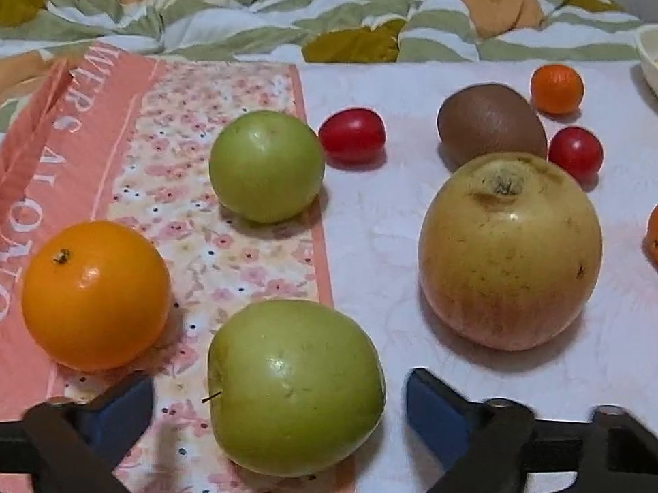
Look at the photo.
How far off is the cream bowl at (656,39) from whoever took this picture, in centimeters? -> 32 centimeters.
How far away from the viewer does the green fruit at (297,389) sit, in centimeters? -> 13 centimeters.
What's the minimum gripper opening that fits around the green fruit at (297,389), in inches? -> 2 inches.
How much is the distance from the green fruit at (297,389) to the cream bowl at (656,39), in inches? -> 17 inches.
